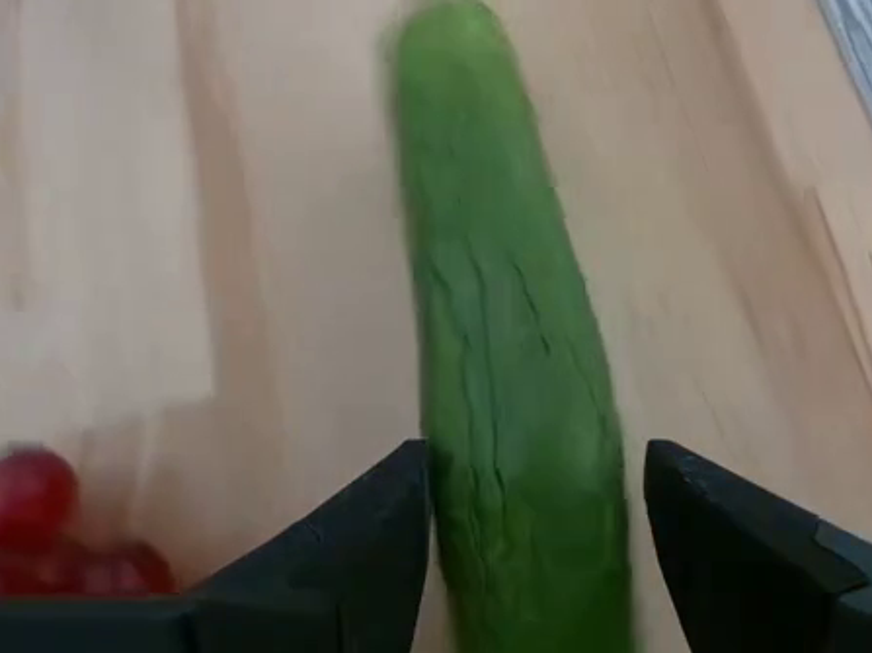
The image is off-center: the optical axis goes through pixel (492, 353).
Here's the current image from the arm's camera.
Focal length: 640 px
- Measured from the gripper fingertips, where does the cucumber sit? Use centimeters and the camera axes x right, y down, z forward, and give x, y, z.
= (-0.5, -0.9, 0.1)
